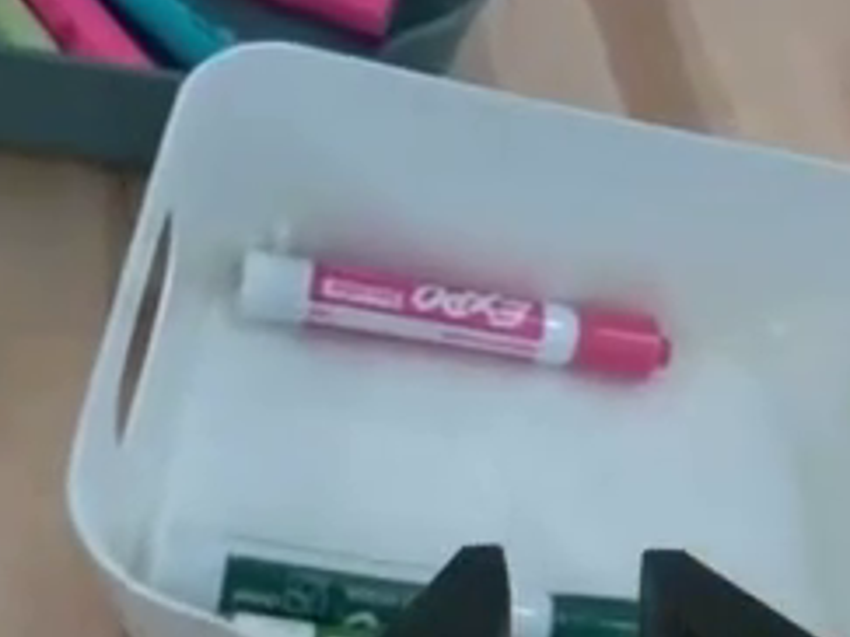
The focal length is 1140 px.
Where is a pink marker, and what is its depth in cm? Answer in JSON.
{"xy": [459, 313], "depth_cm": 30.8}
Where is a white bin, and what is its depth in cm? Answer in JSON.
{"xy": [564, 421], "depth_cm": 31.9}
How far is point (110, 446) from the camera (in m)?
0.232
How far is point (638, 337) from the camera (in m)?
0.319
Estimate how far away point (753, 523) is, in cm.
31.7
